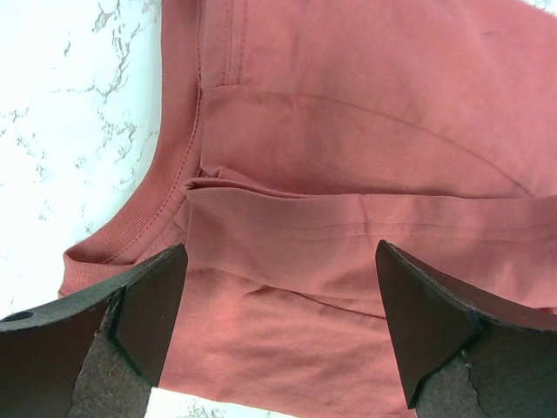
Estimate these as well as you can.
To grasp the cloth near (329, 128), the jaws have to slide right.
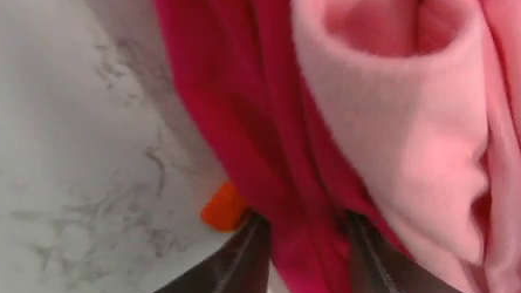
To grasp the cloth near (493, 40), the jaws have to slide right.
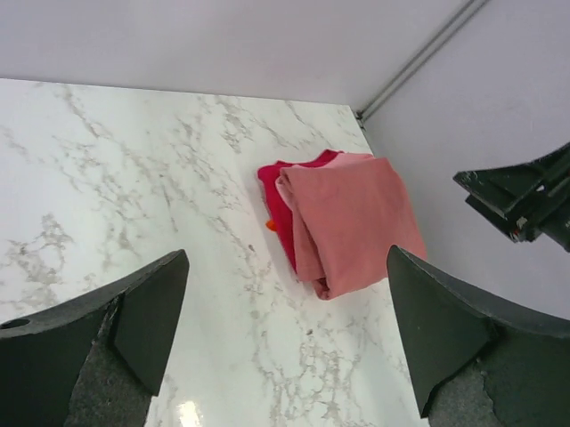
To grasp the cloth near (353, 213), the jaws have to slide right.
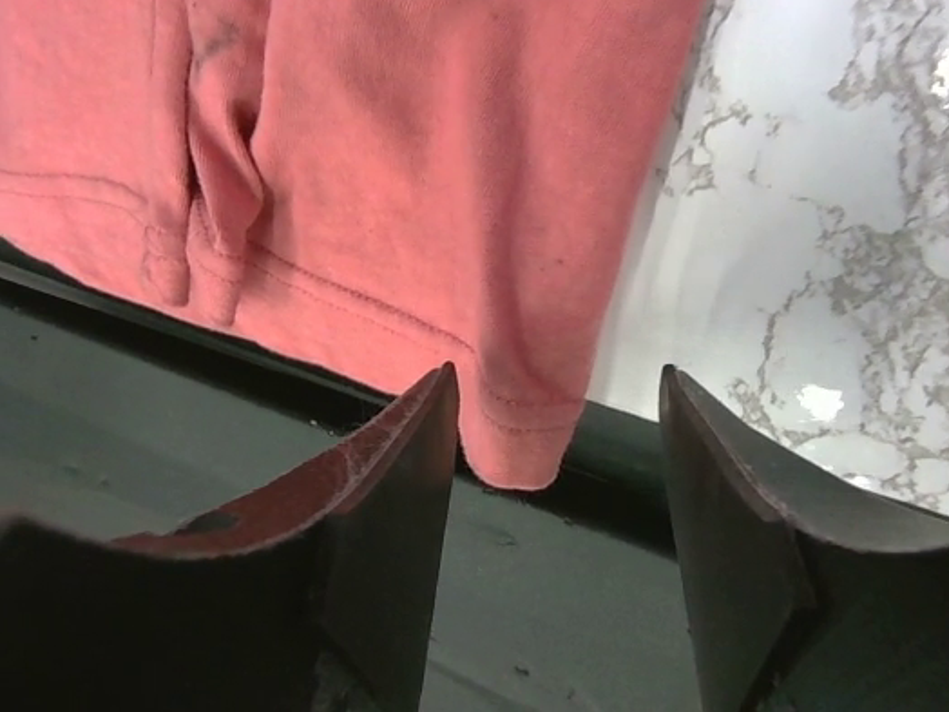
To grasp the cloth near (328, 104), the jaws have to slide left.
